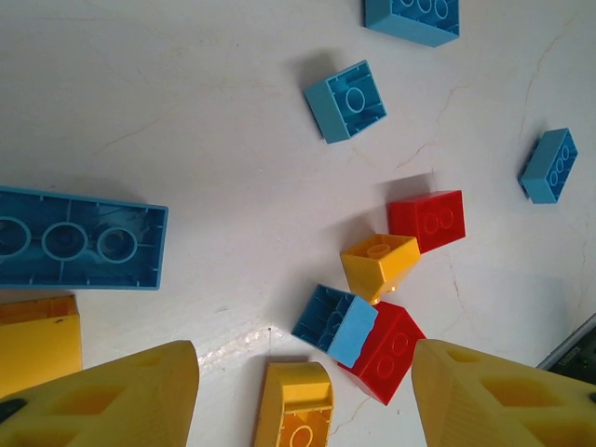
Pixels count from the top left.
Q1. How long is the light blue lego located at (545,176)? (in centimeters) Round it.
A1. My estimate is 7 centimetres.

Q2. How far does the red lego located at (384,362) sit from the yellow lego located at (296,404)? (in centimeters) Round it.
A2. 6 centimetres

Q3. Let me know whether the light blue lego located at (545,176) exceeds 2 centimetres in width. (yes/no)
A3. yes

